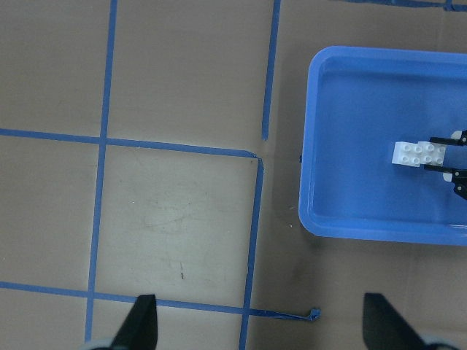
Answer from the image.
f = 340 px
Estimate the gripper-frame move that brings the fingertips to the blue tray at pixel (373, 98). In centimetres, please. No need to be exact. right by 19 cm; up by 13 cm; forward by 35 cm
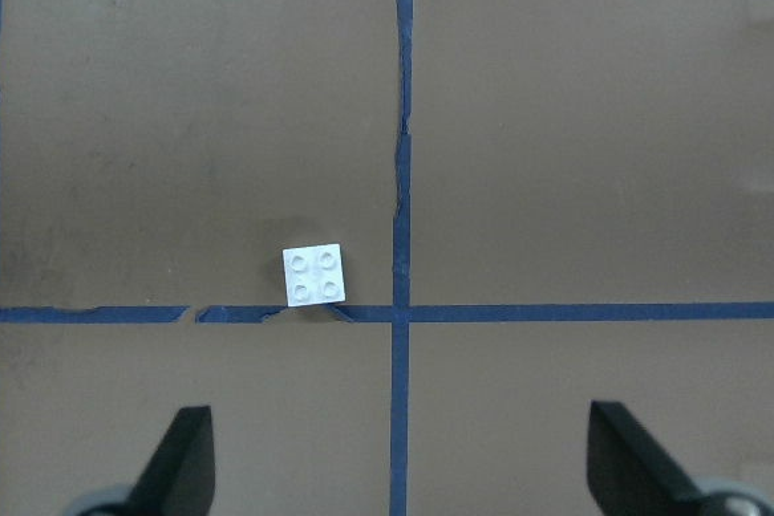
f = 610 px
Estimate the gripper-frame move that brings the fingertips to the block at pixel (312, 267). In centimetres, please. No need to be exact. left by 3 cm; up by 0 cm; forward by 18 cm
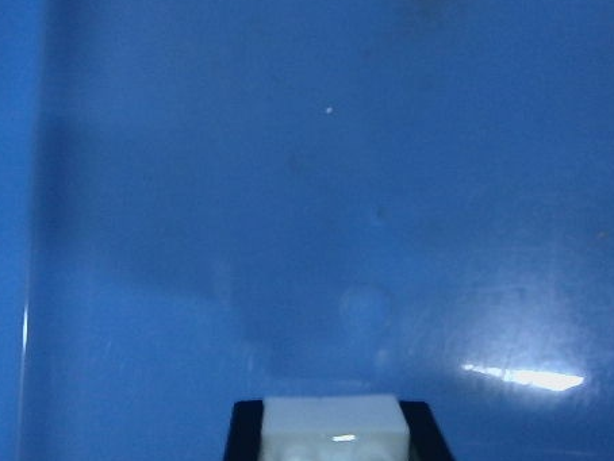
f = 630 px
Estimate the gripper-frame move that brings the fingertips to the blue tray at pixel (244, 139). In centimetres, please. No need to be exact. left by 2 cm; up by 8 cm; forward by 2 cm
